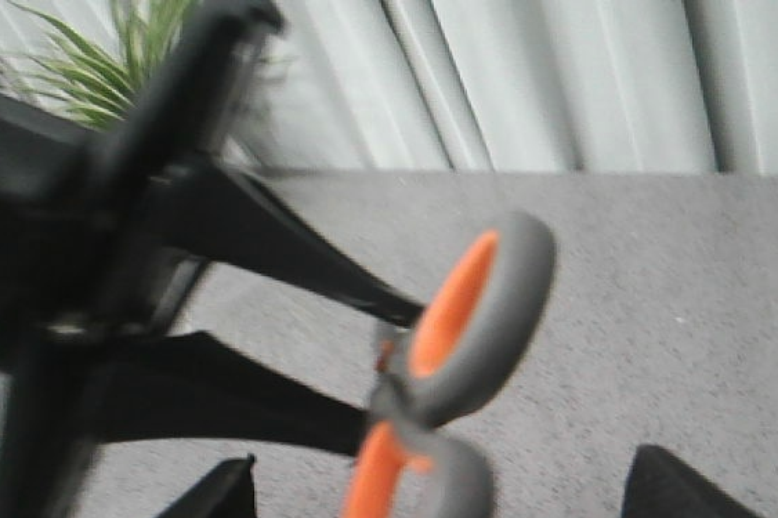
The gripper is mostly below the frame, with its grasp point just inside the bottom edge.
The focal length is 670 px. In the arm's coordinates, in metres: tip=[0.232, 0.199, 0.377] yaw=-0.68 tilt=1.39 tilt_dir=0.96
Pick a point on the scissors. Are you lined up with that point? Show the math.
Scissors: at (445, 366)
Going straight down, the gripper lands at: (447, 500)
Error right in the image ≈ 0.004 m
Error up in the image ≈ 0.027 m
Image right, in the arm's axes = (cos(yaw), sin(yaw)) = (cos(-0.68), sin(-0.68)) = (0.778, -0.629)
Image up, in the arm's axes = (-sin(yaw), cos(yaw)) = (0.629, 0.778)
Move = error right × image right + error up × image up = 0.004 × (0.778, -0.629) + 0.027 × (0.629, 0.778) = (0.020, 0.018) m
Target = tip + move = (0.232, 0.199) + (0.020, 0.018) = (0.252, 0.217) m
Length of the move = √(0.020² + 0.018²) = 0.027 m
Lined up (within 0.02 m)? 0.027 ≥ 0.02, so no
